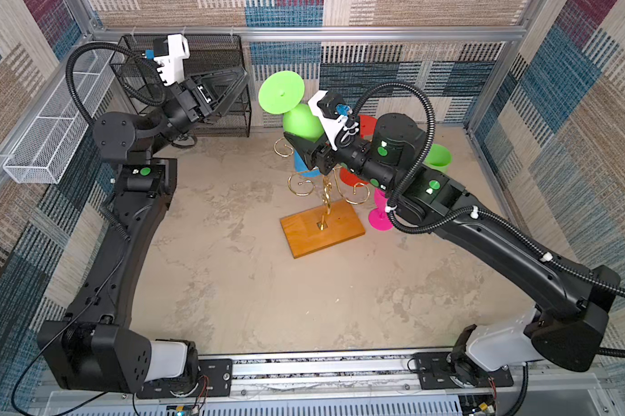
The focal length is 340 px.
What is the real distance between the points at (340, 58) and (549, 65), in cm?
54.6
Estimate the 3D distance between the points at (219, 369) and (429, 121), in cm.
68.9
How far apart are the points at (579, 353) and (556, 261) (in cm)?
11.4
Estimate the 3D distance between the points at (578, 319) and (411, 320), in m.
0.478
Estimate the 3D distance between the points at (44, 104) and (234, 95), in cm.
48.6
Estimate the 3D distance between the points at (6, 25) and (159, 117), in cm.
45.9
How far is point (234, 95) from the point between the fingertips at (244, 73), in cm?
4.2
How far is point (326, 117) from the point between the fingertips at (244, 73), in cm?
14.4
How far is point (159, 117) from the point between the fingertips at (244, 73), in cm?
14.4
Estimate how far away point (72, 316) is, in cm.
40.1
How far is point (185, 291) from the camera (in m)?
0.870
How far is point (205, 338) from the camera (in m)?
0.806
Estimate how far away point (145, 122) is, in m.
0.480
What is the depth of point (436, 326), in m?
0.816
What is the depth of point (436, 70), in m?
1.097
